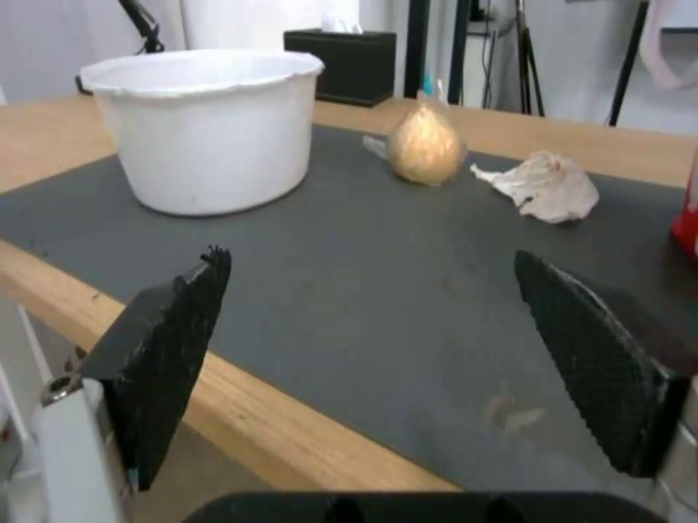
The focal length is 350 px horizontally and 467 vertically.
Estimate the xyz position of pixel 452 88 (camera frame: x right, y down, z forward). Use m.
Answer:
(0.393, -0.488, 1.361)

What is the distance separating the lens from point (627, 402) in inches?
3.13

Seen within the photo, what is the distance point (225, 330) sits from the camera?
0.232 meters

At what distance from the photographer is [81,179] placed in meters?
0.418

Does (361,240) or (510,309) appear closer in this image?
(510,309)

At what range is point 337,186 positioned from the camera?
0.402 metres

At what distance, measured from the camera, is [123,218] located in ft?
1.133

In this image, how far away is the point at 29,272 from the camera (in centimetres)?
28.4

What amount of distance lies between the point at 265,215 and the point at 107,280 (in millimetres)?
136

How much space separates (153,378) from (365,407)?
5.06 inches

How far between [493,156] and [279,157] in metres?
0.296

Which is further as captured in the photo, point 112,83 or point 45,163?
point 45,163

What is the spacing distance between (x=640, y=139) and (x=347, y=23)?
1.763ft

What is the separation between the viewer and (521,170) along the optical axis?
1.288 feet

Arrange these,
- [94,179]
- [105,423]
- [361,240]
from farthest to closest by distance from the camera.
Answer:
[94,179] → [361,240] → [105,423]

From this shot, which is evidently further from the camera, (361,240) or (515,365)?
(361,240)

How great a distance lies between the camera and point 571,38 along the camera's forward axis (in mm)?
2397

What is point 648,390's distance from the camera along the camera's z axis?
0.074 m

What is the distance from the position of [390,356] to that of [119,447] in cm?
16.3

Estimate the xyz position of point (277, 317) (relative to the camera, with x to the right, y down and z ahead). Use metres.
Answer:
(-0.050, 0.030, 0.241)

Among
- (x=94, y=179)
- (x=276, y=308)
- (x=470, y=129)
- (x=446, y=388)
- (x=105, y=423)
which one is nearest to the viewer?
(x=105, y=423)

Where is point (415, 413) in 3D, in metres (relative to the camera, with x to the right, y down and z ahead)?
(0.035, 0.062, 0.188)

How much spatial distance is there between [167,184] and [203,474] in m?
0.957
